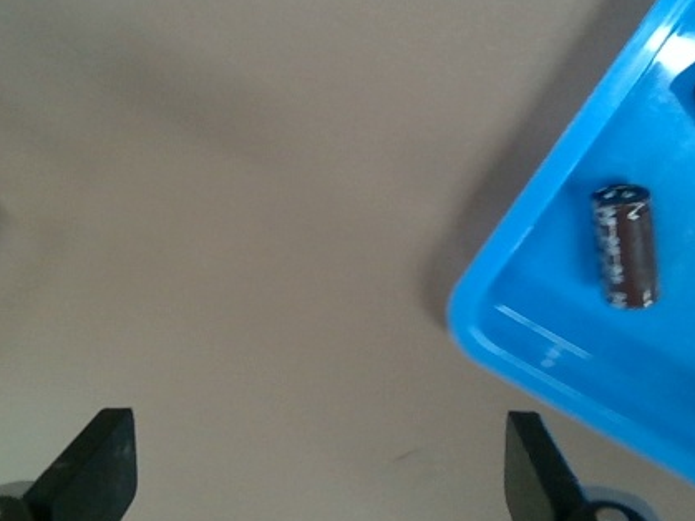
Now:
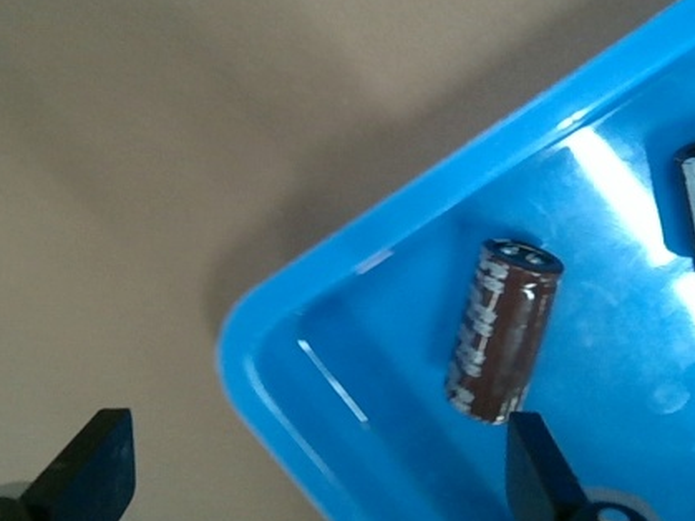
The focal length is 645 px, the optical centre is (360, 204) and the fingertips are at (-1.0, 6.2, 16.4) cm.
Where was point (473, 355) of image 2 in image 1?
[613, 270]
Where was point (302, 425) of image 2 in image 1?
[523, 356]
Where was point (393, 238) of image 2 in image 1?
[533, 217]
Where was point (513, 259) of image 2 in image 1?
[614, 200]
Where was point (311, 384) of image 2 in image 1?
[516, 329]
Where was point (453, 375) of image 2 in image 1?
[605, 287]
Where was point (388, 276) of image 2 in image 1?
[537, 242]
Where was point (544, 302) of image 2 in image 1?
[647, 218]
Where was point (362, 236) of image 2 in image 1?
[513, 224]
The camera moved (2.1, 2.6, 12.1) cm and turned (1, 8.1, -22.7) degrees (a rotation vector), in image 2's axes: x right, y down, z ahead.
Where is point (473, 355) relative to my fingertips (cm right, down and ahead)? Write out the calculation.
Same point in image 1: (613, 270)
Lens distortion: small
Without the rotation = (613, 270) rotated by (-1, -8.1, 22.7) degrees = (471, 350)
Parallax in y = 350 - 355 = -5 px, too small to triangulate
Estimated depth: about 22.6 cm
Right of the camera = (x - centre x) * depth / focal length = (473 - 360) * 22.6 / 645 = 4.0 cm
Down from the camera = (y - centre y) * depth / focal length = (355 - 204) * 22.6 / 645 = 5.3 cm
Offset = (right, down, depth) - fingertips = (4.0, 5.3, 22.6) - (-1.0, 6.2, 16.4) = (5.0, -0.9, 6.2) cm
Between the fingers? no
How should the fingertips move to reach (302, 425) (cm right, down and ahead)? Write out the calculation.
Same point in image 1: (523, 356)
Lens distortion: small
Without the rotation = (523, 356) rotated by (-1, -8.1, 22.7) degrees = (360, 398)
Parallax in x = 360 - 302 = 58 px
Pixels from centre = 360 - 360 = 0 px
Depth = (focal length * move right - pixels from centre * move ahead) / parallax = (645 * 2.1 - 0 * 12.1) / 58 = (1354.5 - 0) / 58 = 1354.5 / 58 = 23.4 cm
Right of the camera = (x - centre x) * depth / focal length = (302 - 360) * 23.4 / 645 = -2.1 cm
Down from the camera = (y - centre y) * depth / focal length = (425 - 204) * 23.4 / 645 = 8.0 cm
Offset = (right, down, depth) - fingertips = (-2.1, 8.0, 23.4) - (-1.0, 6.2, 16.4) = (-1.1, 1.8, 7.0) cm
Between the fingers? no
